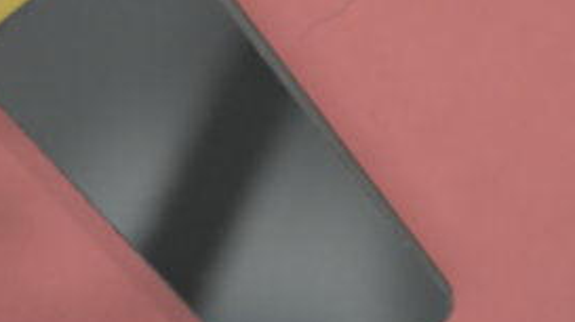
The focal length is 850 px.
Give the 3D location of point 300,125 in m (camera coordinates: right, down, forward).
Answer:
(0.004, -0.009, 0.232)

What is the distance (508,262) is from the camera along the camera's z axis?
25.4 centimetres

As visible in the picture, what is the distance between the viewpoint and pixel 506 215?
0.247 meters

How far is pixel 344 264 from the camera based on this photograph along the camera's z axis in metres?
0.249

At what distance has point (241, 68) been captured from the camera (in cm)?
22.7

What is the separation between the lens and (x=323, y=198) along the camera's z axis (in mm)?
241

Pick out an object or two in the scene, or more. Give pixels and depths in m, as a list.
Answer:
- phone (211,161): 0.239 m

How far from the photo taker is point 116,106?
23.4 centimetres

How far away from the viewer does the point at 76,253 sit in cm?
26.5

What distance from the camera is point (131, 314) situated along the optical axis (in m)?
0.273
